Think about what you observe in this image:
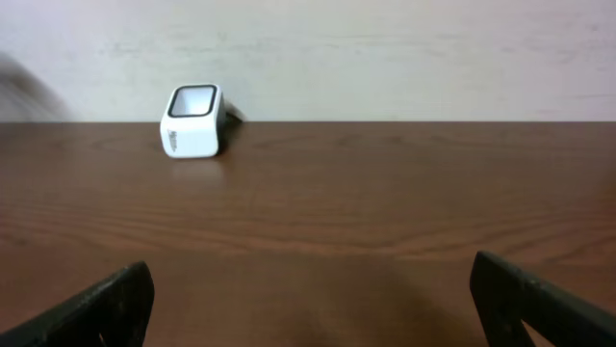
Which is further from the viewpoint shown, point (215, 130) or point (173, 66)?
point (173, 66)

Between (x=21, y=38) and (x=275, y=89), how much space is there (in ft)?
1.559

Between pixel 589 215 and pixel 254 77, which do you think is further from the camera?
pixel 254 77

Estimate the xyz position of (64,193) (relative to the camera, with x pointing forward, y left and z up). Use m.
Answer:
(0.438, 0.340, -0.030)

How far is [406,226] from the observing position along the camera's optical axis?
0.355 meters

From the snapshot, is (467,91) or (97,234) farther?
(467,91)

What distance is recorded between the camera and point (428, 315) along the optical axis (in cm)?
26.0

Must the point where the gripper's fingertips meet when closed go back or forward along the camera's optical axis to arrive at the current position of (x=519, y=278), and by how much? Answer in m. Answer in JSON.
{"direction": "back", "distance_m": 0.019}

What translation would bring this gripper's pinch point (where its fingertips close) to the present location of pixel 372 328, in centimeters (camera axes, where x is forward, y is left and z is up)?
(15.8, -5.5, -9.2)

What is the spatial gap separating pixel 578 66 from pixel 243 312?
0.650m

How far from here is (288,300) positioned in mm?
279

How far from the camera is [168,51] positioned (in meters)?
0.565

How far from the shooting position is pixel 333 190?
1.378ft

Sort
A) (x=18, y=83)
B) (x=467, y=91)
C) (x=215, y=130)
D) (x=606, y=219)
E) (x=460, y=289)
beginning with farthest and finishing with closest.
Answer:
(x=18, y=83) > (x=467, y=91) > (x=215, y=130) > (x=606, y=219) > (x=460, y=289)

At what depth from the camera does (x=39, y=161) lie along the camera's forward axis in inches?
20.42

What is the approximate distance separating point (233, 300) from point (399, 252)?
171 millimetres

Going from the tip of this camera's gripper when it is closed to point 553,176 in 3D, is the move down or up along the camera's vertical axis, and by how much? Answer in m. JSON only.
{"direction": "up", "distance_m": 0.028}

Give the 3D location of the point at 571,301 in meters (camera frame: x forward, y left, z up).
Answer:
(0.063, -0.054, -0.026)

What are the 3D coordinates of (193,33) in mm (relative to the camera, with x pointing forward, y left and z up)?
(544, 195, 243)

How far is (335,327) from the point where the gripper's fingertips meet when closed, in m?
0.187

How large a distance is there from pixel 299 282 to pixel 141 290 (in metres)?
0.225

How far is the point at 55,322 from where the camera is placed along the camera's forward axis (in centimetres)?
6.2

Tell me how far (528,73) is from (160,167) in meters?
0.640

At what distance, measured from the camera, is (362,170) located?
0.461 meters

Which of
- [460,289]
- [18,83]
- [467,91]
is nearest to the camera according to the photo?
[460,289]

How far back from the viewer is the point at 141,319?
8.4 cm

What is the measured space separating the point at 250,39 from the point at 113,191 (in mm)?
329
